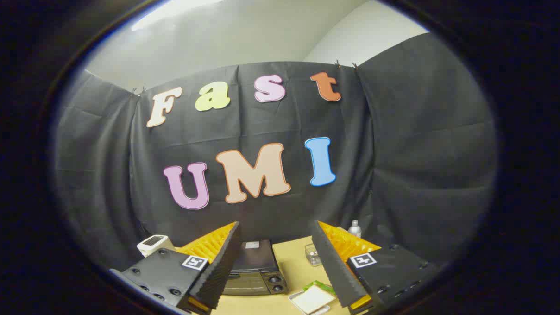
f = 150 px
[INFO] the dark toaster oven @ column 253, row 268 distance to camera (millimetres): 317
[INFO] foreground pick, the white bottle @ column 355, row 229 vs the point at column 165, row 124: white bottle @ column 355, row 229
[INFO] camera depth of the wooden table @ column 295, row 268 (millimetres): 488
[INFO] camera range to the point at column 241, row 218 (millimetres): 752
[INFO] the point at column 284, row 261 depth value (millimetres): 554
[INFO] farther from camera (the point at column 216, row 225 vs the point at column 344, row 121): point at column 344, row 121
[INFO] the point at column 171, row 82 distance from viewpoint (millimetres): 813
